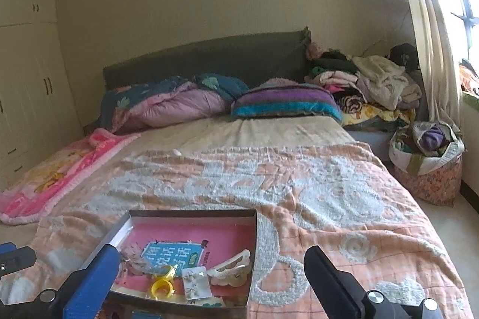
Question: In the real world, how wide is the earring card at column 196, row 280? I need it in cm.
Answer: Somewhere near 4.1 cm.

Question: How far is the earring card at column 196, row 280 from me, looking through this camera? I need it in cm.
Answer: Its depth is about 34.4 cm.

